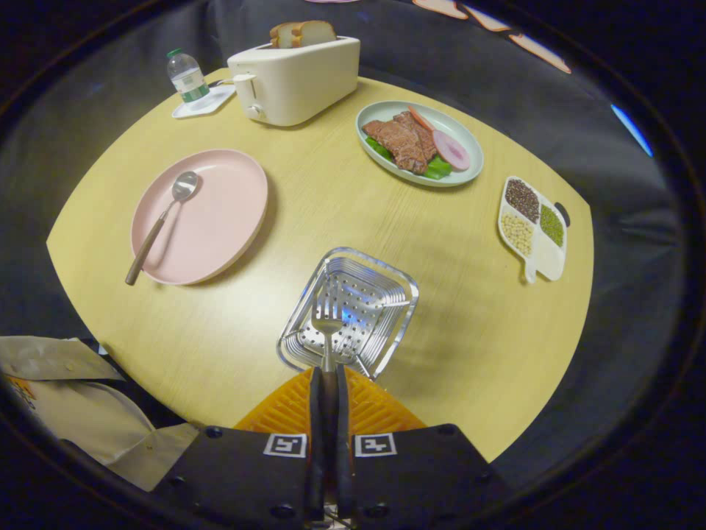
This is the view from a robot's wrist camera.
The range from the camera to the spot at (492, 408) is 23.9 centimetres.
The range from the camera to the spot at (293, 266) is 26.7 centimetres.
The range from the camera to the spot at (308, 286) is 24.6 centimetres.
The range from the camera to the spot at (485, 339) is 26.2 centimetres.
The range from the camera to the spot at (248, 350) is 23.9 centimetres.
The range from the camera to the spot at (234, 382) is 22.8 centimetres.
